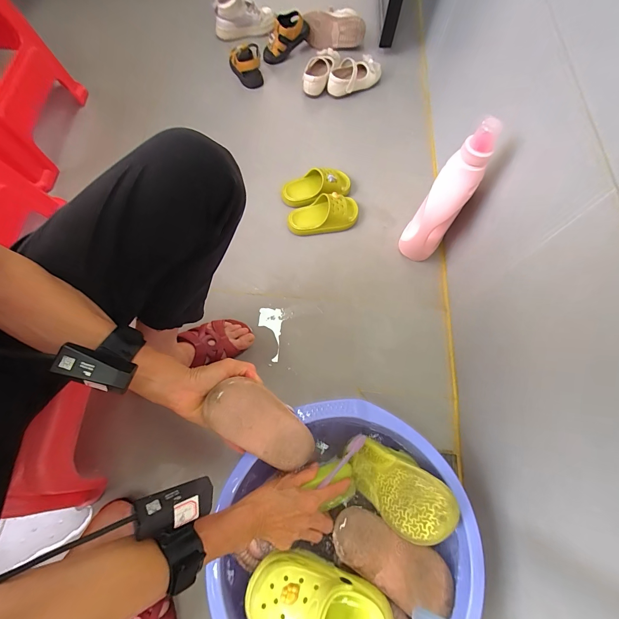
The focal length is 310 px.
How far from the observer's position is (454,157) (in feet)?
1.774

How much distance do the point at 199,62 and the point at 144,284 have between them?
1.133 m

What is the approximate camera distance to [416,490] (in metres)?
0.408

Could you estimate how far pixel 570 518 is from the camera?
0.349 m

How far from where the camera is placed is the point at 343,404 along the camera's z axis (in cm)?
45.0

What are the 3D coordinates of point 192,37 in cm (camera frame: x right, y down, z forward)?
(-41.2, -95.4, 107.8)

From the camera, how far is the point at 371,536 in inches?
16.60

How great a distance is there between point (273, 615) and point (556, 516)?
353 millimetres

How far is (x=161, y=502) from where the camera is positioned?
29.4cm

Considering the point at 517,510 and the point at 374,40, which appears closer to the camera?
the point at 517,510

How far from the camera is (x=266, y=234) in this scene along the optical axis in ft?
2.531

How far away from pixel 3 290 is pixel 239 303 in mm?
411

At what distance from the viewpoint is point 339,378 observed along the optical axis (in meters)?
0.645

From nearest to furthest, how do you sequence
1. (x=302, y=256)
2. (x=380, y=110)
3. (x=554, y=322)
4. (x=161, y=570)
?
(x=161, y=570) → (x=554, y=322) → (x=302, y=256) → (x=380, y=110)

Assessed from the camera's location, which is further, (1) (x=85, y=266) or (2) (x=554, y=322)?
(2) (x=554, y=322)

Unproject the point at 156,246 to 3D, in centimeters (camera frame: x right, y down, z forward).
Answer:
(-17.8, -7.3, 35.6)

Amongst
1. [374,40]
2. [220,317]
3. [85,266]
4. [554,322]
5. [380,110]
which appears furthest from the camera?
[374,40]

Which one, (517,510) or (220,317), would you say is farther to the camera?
(220,317)

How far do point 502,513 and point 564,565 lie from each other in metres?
0.094

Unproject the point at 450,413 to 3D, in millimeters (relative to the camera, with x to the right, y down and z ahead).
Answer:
(281, 206, 610)

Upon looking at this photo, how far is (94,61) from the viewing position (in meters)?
1.288

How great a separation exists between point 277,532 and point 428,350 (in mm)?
451

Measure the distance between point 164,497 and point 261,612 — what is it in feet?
0.660
